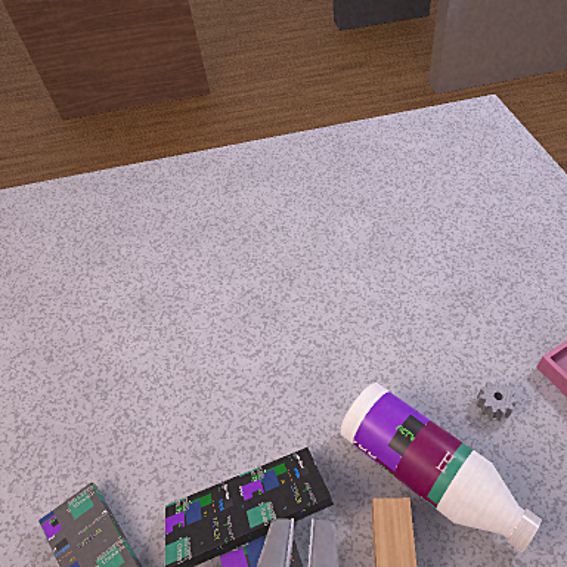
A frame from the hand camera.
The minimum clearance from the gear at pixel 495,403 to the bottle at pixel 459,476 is 5 centimeters.
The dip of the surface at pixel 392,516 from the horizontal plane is 0 degrees.
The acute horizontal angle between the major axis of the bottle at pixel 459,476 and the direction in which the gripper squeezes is 38 degrees.
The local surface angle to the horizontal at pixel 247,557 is 0 degrees.
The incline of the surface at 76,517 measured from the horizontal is 0 degrees.
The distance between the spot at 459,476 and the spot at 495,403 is 10 centimeters.
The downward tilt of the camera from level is 50 degrees.
